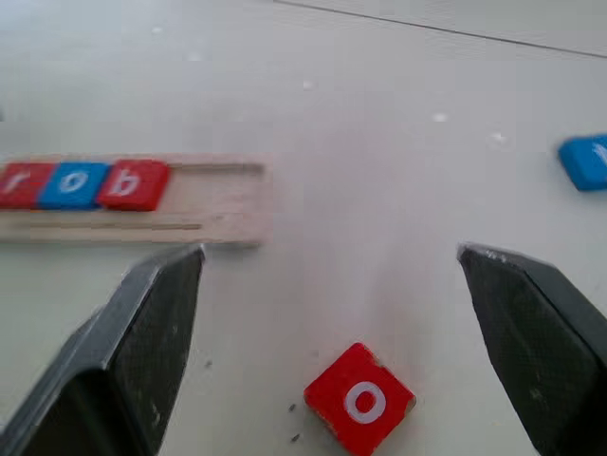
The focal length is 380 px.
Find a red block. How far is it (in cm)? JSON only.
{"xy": [357, 394], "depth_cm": 13.5}
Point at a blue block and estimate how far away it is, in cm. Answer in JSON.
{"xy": [72, 189], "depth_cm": 20.5}
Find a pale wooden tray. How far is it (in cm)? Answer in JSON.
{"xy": [215, 199], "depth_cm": 20.3}
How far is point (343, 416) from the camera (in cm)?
13.1
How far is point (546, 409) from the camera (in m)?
0.067
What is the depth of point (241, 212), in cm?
19.7
